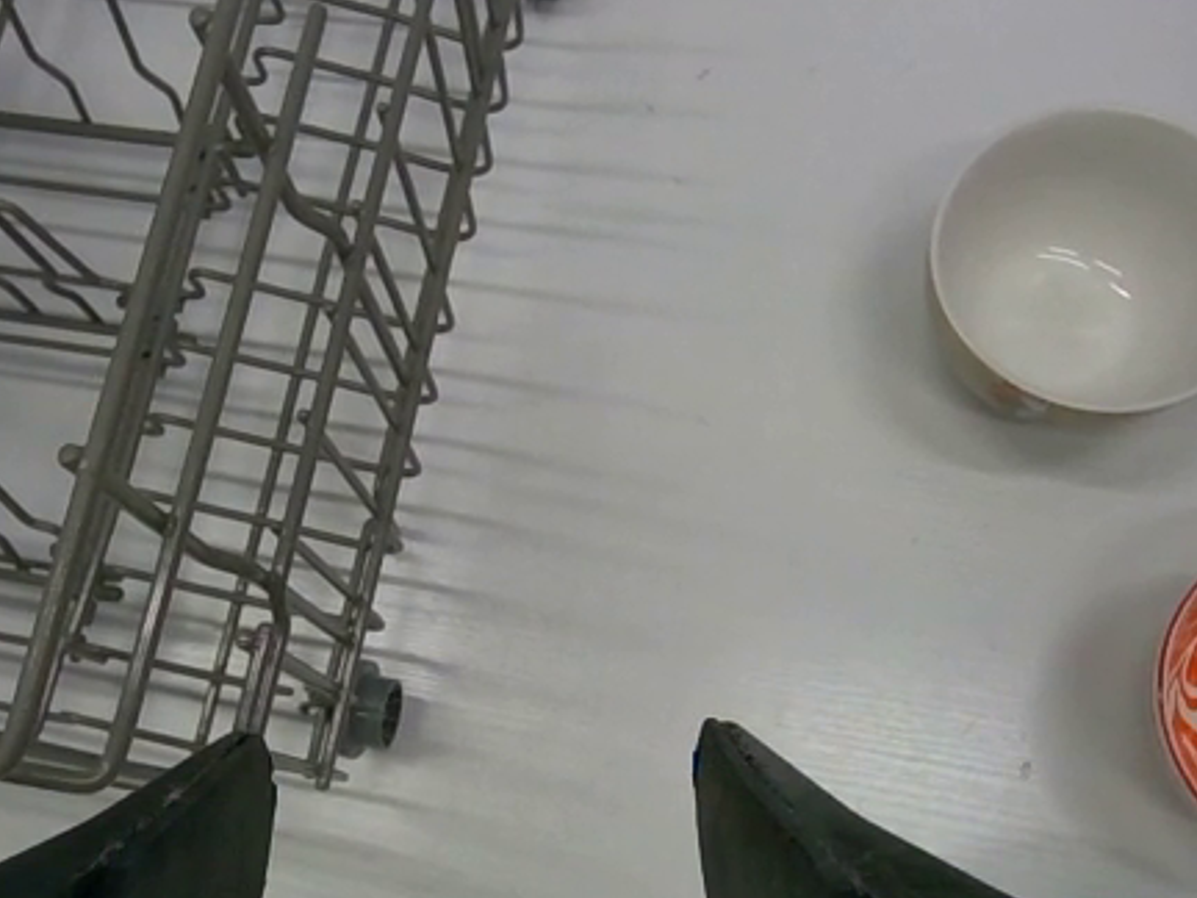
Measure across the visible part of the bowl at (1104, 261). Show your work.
Real size ≈ 10.5 cm
Edges: (1099, 111), (1108, 410)
Apparent size = √((1108 − 1099)² + (410 − 111)²) = 299 px
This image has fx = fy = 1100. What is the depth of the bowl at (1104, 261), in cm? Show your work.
Depth = focal length × real size ÷ apparent size = 1100 × 10.5 ÷ 299 = 38.6 cm
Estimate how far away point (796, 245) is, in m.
0.44
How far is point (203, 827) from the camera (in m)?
0.12
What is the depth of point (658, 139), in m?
0.46
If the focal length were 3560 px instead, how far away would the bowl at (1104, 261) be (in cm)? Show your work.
Depth = focal length × real size ÷ apparent size = 3560 × 10.5 ÷ 299 = 125.0 cm
